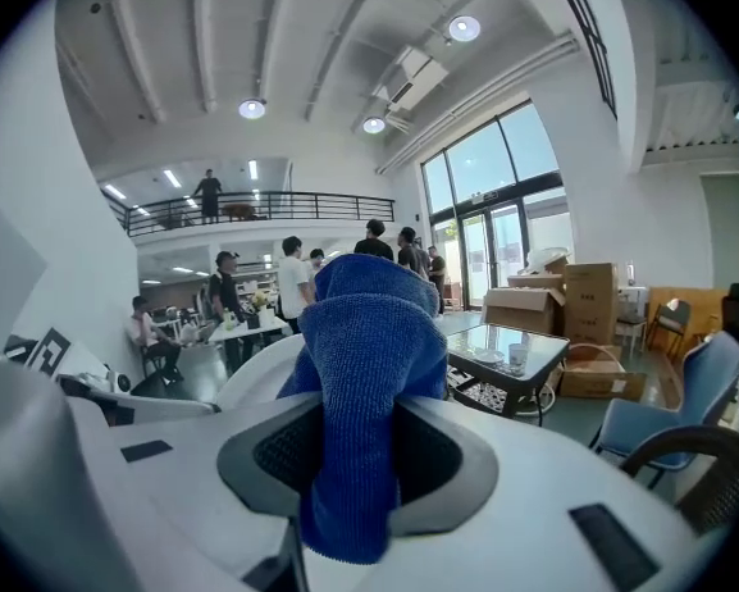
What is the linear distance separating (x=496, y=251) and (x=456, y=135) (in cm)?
305.9

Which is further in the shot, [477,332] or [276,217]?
[276,217]

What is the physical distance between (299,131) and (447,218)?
4.965 meters

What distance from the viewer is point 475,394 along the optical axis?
3.392ft

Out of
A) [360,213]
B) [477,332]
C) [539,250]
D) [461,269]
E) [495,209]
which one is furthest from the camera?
[360,213]

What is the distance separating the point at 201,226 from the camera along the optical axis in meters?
3.508

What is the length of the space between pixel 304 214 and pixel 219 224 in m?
2.201

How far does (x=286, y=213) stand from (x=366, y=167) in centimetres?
302.7

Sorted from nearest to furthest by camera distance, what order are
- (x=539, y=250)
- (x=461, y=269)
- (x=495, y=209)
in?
1. (x=539, y=250)
2. (x=495, y=209)
3. (x=461, y=269)

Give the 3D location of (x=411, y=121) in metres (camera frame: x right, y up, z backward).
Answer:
(1.223, 4.868, -4.262)

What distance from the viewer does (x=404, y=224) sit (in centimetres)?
583.4

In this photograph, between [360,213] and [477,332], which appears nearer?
[477,332]

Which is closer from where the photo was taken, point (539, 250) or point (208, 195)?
point (539, 250)

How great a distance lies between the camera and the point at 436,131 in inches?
152.62

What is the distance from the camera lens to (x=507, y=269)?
364.0cm

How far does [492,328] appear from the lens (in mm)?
1239

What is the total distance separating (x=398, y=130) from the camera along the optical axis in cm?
480.9

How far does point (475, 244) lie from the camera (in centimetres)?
424.9

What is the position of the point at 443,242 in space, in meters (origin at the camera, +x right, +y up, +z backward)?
(2.051, 1.460, -5.065)

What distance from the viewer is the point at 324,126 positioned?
470.9cm

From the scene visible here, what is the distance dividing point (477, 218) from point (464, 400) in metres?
4.416

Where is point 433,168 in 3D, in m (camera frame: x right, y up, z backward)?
(1.865, 3.657, -4.854)

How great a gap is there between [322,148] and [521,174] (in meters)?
5.257
